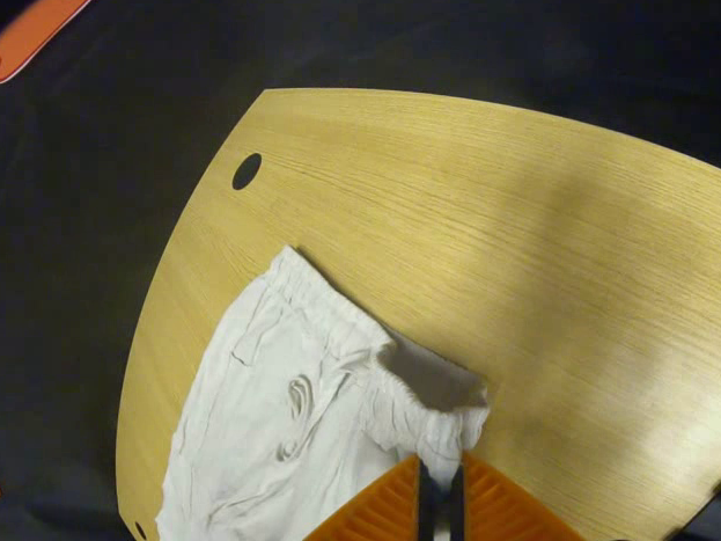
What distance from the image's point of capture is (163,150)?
498mm

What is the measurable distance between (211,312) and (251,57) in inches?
17.83

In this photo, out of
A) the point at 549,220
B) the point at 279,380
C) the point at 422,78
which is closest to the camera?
the point at 549,220

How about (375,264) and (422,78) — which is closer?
(375,264)

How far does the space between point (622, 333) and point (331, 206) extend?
283mm

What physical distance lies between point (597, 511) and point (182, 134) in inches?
27.19

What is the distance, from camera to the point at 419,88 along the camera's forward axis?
41.8 cm

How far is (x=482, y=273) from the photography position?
24.1 cm

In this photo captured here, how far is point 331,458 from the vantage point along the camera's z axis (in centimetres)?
23.9

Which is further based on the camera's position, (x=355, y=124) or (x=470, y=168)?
(x=355, y=124)

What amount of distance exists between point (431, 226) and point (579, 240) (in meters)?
0.114

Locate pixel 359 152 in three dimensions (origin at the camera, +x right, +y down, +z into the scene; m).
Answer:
(-0.005, -0.139, 0.369)

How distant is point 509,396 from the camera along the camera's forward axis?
19.9cm

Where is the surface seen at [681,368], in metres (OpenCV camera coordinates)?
(0.174, 0.059, 0.140)

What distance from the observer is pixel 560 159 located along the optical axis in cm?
23.4

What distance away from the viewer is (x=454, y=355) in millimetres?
232

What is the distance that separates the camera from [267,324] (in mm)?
329
